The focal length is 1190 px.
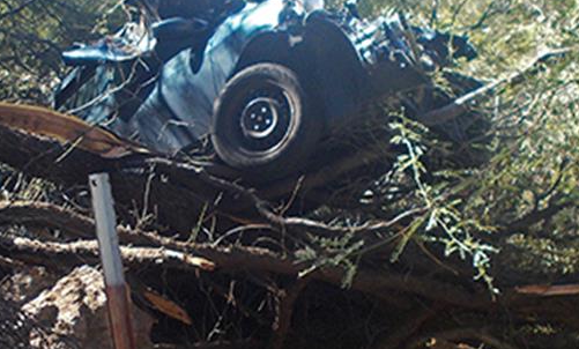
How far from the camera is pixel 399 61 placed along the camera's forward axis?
25.8 feet

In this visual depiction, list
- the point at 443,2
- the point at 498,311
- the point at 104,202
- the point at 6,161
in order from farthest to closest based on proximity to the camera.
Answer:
the point at 443,2 > the point at 498,311 > the point at 6,161 > the point at 104,202

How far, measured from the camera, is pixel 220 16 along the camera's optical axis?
29.0 ft

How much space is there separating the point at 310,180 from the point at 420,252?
87 centimetres

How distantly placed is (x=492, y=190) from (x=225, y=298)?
2544 mm

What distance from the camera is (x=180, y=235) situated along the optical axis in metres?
8.13

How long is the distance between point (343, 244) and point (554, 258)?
151 cm

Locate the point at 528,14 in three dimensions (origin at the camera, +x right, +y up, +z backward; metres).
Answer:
(1.44, 0.97, -7.38)

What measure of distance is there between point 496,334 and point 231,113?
2.34 m

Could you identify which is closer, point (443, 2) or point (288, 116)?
point (288, 116)

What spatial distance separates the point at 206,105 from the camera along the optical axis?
8.31 m

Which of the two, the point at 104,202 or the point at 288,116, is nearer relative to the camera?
the point at 104,202

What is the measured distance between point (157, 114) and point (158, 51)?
54cm

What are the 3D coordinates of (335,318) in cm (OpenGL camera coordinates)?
(34, -108, -908)

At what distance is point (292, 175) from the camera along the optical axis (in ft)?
26.4

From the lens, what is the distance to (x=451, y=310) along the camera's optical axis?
8445 mm

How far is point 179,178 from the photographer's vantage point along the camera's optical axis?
800cm

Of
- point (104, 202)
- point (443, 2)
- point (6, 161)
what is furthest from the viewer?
point (443, 2)

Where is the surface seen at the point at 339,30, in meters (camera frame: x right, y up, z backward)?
(0.33, 0.96, -8.01)

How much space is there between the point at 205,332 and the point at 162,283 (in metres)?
0.60

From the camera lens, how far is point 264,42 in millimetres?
8069

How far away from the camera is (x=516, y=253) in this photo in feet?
26.4
